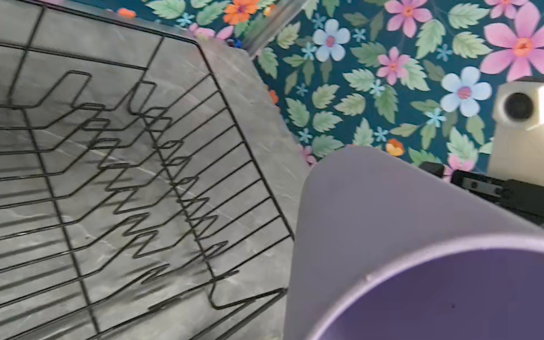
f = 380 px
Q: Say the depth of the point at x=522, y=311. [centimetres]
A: 11.1 cm
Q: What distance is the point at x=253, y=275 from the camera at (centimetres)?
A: 55.1 cm
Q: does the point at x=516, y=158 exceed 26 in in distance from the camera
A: no
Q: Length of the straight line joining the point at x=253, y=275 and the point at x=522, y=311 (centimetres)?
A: 46.3 cm
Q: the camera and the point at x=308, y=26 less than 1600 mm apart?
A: yes
